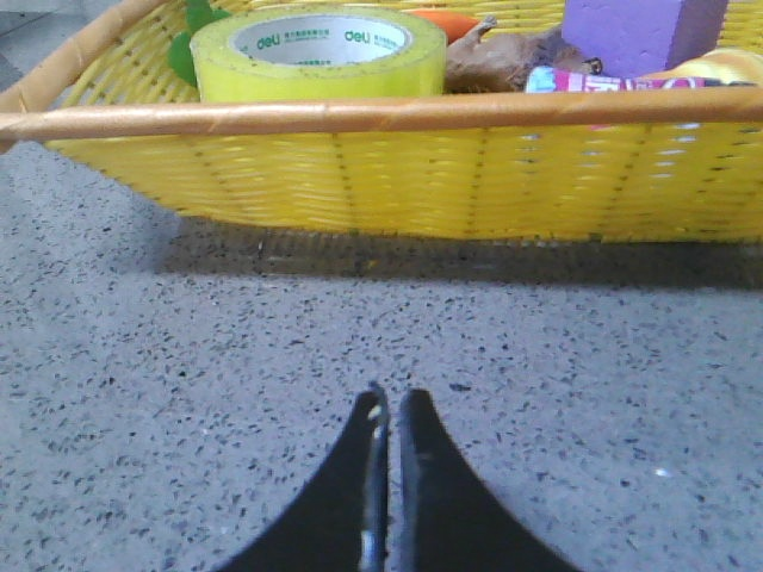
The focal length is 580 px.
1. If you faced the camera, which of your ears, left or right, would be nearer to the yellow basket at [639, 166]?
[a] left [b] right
a
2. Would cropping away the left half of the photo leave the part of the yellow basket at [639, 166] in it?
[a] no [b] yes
b
